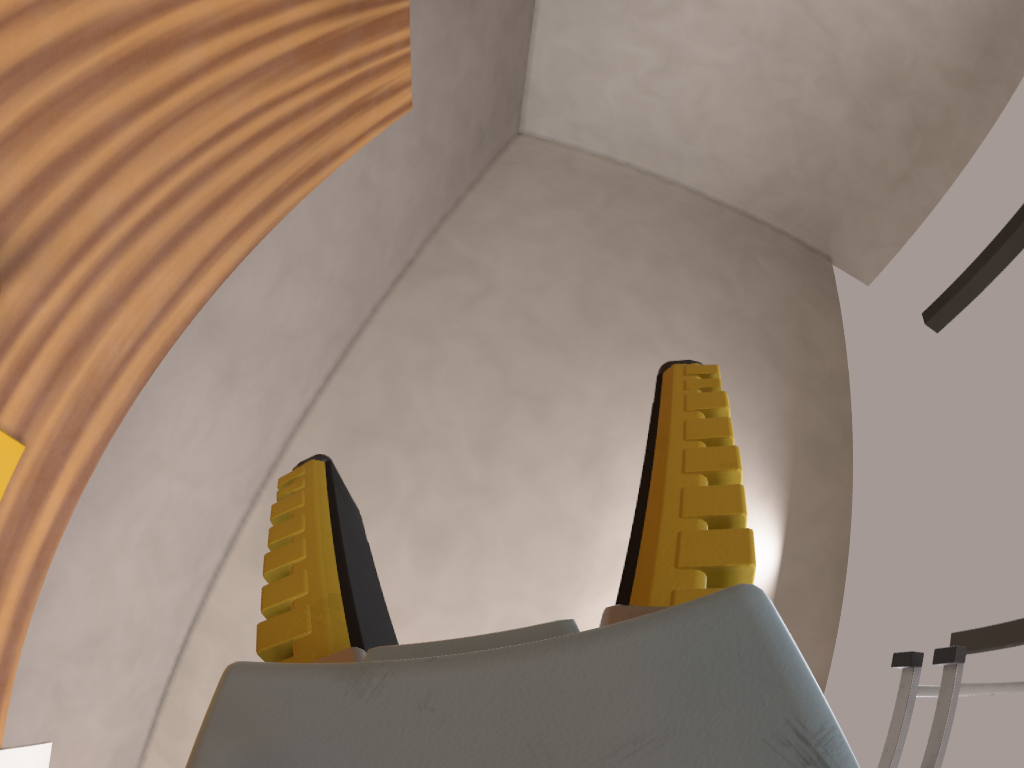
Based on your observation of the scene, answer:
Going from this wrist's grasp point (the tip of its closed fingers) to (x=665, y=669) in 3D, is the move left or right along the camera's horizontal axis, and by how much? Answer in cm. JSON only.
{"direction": "right", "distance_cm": 2.1}

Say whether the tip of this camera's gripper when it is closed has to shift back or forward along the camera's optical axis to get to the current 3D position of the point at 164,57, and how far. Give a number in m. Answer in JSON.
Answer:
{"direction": "forward", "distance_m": 0.128}

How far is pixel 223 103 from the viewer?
0.381 metres

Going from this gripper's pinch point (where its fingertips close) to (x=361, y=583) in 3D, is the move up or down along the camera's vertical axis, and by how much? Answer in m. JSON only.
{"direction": "down", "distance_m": 0.025}

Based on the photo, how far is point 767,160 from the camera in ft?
10.608

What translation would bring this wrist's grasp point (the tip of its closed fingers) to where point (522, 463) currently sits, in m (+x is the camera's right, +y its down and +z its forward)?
(0.062, 0.411, 2.223)

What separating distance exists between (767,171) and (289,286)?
4061 mm

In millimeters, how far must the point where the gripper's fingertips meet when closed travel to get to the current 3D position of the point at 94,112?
500

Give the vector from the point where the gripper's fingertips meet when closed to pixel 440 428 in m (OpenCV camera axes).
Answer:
(-0.393, 0.227, 2.278)

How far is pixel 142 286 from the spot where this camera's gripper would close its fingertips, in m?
0.524

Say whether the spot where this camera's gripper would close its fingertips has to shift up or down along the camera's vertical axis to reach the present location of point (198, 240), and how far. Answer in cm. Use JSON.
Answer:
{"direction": "up", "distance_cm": 20.9}

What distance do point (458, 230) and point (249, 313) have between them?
6.379 ft

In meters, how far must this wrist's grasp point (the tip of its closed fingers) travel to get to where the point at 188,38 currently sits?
0.550

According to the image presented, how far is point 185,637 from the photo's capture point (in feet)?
5.361

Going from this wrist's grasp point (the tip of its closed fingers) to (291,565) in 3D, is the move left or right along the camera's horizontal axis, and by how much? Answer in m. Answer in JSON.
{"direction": "left", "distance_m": 0.045}

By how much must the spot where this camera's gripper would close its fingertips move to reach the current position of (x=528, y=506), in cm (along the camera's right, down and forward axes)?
(9.1, 62.3, 210.8)

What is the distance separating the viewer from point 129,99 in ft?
0.845

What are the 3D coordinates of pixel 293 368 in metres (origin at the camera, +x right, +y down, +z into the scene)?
(-1.147, -0.081, 2.113)

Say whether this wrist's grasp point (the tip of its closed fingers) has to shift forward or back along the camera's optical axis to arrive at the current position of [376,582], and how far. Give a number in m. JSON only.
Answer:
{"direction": "back", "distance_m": 0.032}

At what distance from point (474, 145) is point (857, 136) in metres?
3.402
